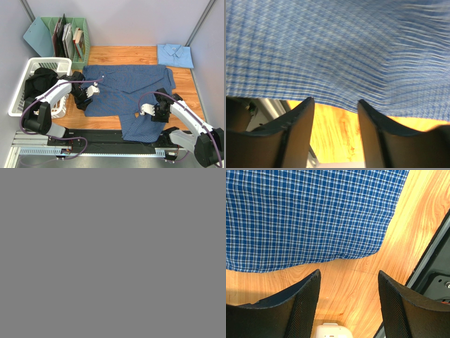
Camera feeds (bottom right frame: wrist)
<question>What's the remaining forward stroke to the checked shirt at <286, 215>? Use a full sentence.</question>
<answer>Projected onto the approach axis, the distance from the fingertips to the checked shirt at <286, 215> comes to 52 millimetres.</answer>
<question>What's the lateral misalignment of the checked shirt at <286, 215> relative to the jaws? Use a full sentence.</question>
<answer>In the left-right direction, the checked shirt at <286, 215> is displaced from the claw by 67 millimetres left.</answer>
